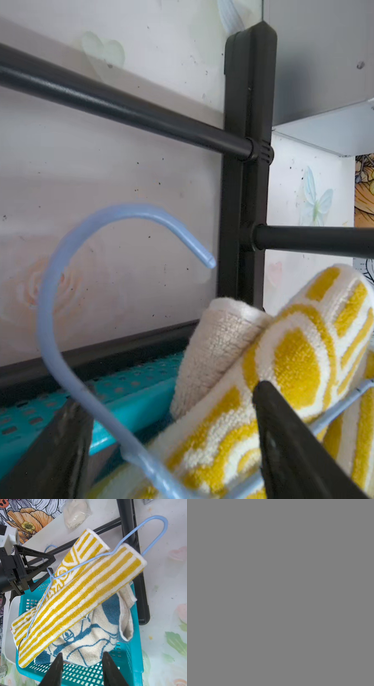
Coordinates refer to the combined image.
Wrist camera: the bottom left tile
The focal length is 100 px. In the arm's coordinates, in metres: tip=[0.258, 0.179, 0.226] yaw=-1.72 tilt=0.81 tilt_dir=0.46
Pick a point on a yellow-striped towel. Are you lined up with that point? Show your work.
Yellow-striped towel: pixel (81, 595)
Where the gripper would land if it went straight down: (115, 635)
Gap right in the picture ~ -0.044 m
Gap up in the picture ~ 0.066 m
Picture right, in the arm's axes = (cos(yaw), sin(yaw)) = (cos(-1.72), sin(-1.72)) = (-0.149, -0.989)
Picture up, in the arm's axes = (-sin(yaw), cos(yaw)) = (0.989, -0.149)
Move = gap right * picture right + gap up * picture up = -0.044 * (-0.149, -0.989) + 0.066 * (0.989, -0.149) = (0.072, 0.034) m
New position = tip + move = (0.258, 0.179) + (0.072, 0.034) = (0.330, 0.213) m
Length of the move = sqrt(0.072**2 + 0.034**2) = 0.080 m
Lined up (within 0.02 m)? 0.080 >= 0.02, so no
